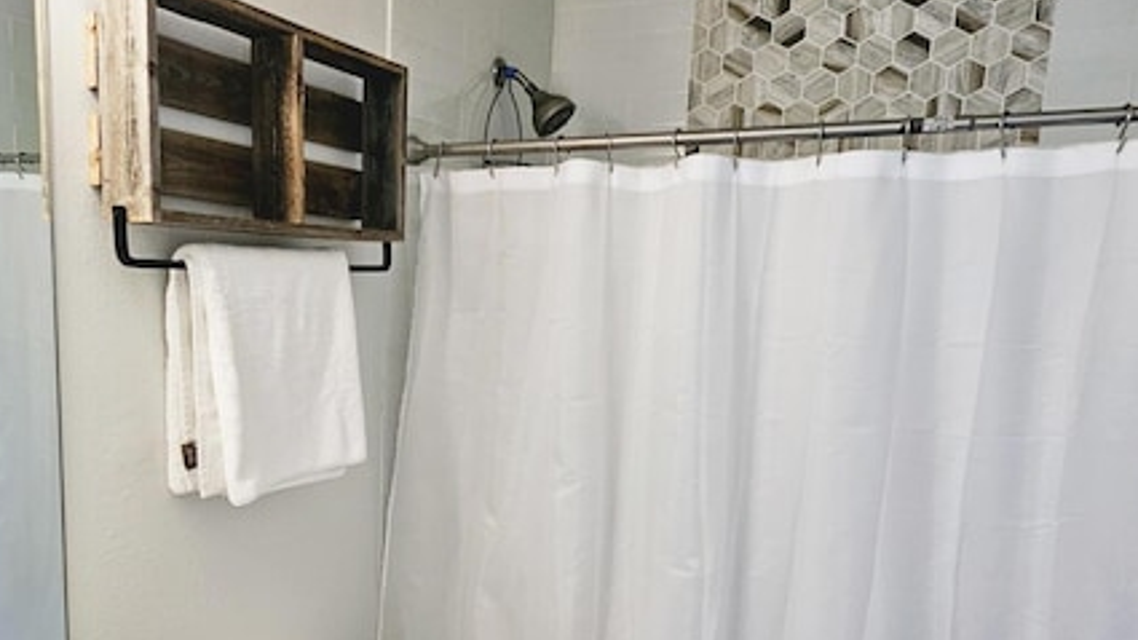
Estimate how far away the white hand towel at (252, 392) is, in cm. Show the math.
Edge pixels: (251, 247), (251, 505)
Actual size ~ 37.7 cm
Apparent size = 505 - 247 = 258 px
Focal length ~ 960 px
Depth = focal length * actual size / apparent size = 960 * 37.7 / 258 = 140.3 cm
